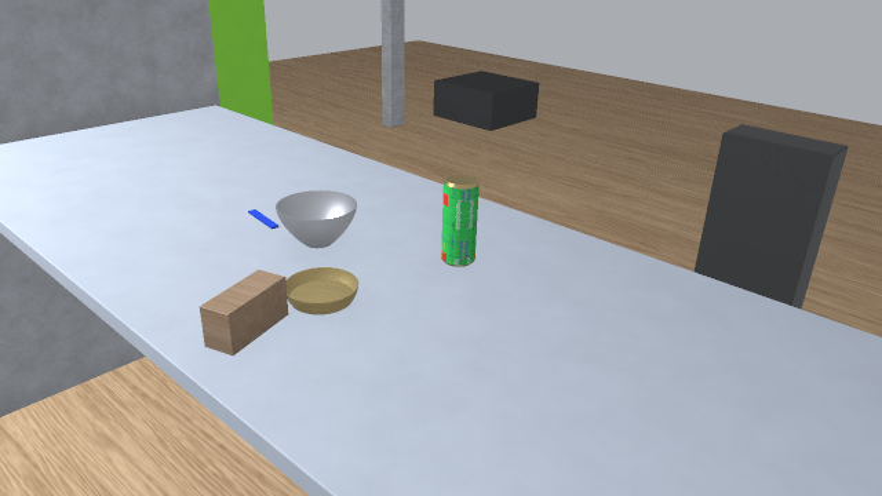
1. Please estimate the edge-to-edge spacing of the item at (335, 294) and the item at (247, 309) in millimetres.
8
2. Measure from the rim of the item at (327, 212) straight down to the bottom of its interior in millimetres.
62
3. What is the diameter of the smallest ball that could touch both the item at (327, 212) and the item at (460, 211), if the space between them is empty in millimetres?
142
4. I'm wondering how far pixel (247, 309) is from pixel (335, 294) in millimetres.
155
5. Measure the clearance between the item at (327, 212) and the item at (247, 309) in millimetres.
151
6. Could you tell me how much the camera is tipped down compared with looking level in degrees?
26
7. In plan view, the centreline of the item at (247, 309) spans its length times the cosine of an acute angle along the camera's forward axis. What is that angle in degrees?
25
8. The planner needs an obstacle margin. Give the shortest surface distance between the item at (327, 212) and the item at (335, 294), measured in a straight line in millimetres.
80
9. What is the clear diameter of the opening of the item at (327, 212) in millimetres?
123
